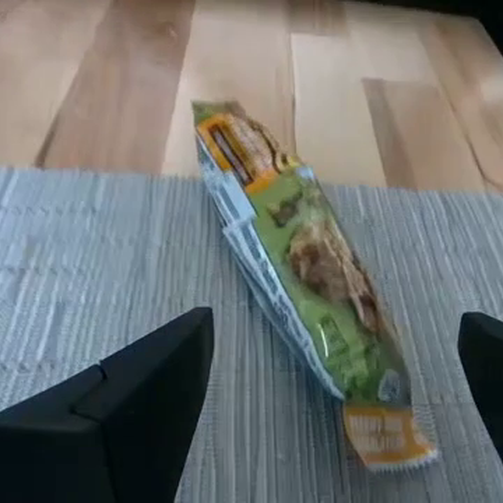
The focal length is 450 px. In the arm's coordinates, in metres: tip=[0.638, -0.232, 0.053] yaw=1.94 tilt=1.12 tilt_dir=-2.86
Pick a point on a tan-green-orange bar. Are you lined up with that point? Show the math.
Tan-green-orange bar: at (303, 280)
Going straight down, the gripper lands at: (347, 334)
Offset right in the picture: about -0.011 m
Offset up in the picture: about 0.013 m
Picture right, in the arm's axes = (cos(yaw), sin(yaw)) = (cos(1.94), sin(1.94)) = (-0.361, 0.933)
Picture up, in the arm's axes = (-sin(yaw), cos(yaw)) = (-0.933, -0.361)
Move = offset right * picture right + offset up * picture up = -0.011 * (-0.361, 0.933) + 0.013 * (-0.933, -0.361) = (-0.008, -0.015) m
Target = tip + move = (0.638, -0.232) + (-0.008, -0.015) = (0.630, -0.247) m
Distance to move = sqrt((-0.008)^2 + (-0.015)^2) = 0.017 m
Lined up (within 0.02 m)? 0.017 < 0.02, so yes
